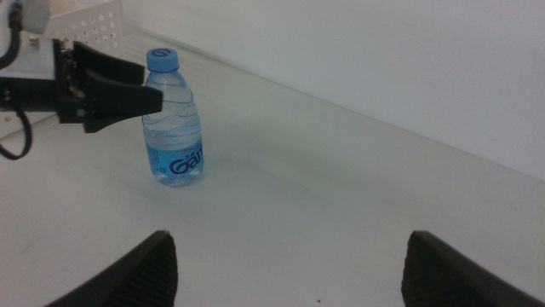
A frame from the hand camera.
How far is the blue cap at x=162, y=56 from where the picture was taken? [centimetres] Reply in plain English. Its depth is about 39.6 cm.
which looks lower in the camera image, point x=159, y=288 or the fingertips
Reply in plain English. In the camera image, point x=159, y=288 appears lower than the fingertips.
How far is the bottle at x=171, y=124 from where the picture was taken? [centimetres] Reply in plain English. Its depth is about 42.4 cm.
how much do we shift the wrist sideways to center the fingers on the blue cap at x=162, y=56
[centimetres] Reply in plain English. My estimate is 12.0 cm left.
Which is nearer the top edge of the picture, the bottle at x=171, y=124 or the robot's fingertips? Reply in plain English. The bottle at x=171, y=124 is nearer the top of the picture than the robot's fingertips.
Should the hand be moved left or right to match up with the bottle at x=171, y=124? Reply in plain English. Should be left.
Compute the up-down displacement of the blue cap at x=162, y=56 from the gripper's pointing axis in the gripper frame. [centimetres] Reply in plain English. It's 2.7 cm up.
